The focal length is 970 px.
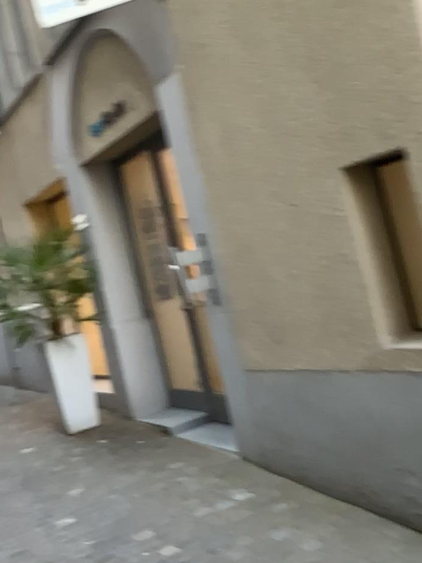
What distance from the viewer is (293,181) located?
430 centimetres

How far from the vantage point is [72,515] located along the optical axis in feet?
16.8

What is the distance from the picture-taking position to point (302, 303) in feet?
14.6

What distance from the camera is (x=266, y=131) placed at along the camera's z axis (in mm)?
4437

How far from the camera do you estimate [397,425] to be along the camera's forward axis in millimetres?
3971

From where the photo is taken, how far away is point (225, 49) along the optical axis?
465 centimetres

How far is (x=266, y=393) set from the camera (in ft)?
16.4
